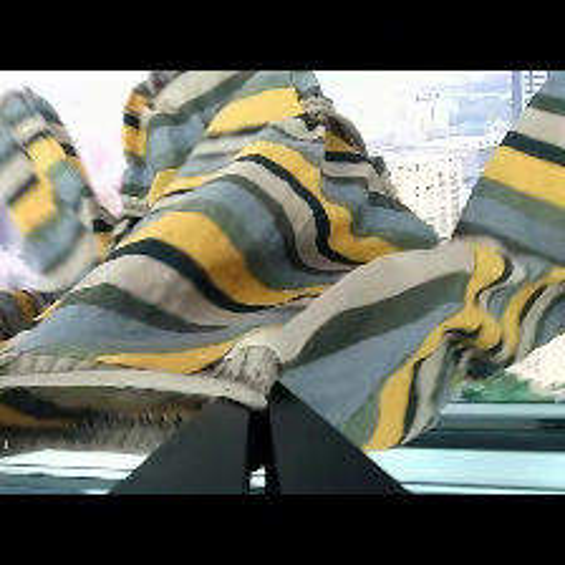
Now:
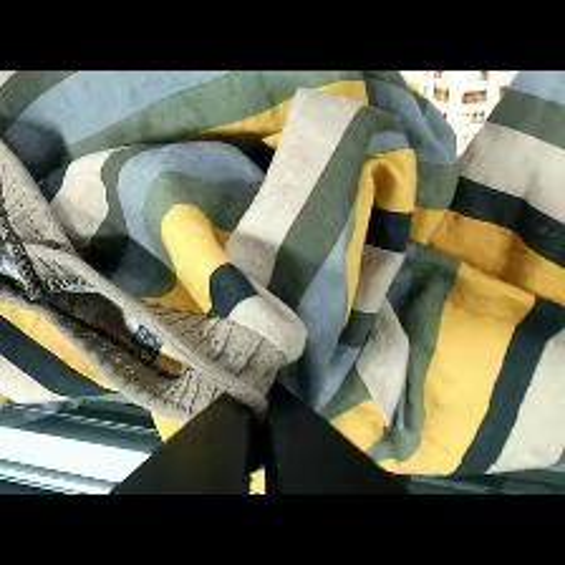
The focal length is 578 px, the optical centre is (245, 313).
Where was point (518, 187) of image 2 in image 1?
[458, 266]
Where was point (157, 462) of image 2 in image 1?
on the gripper
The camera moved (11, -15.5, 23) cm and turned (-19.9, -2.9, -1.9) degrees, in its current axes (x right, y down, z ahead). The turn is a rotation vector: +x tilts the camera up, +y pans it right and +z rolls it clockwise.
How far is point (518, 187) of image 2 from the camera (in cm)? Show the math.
Same point in image 1: (458, 266)
Lens distortion: small
With the camera's turn undone = (458, 266) rotated by (19.9, 2.9, 1.9) degrees = (519, 54)
Parallax in y = 54 - 187 = -133 px
Pixels from centre = 54 - 313 = -259 px
Depth = (focal length · move down - pixels from centre · move ahead) / parallax = (578 · (-15.5) - (-259) · 23) / (-133) = (-8959 - (-5957)) / (-133) = -3002 / (-133) = 22.6 cm
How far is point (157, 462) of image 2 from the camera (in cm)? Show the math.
Same point in image 1: it moves with the camera, so can't triangulate
Estimated depth ≈ 12.8 cm
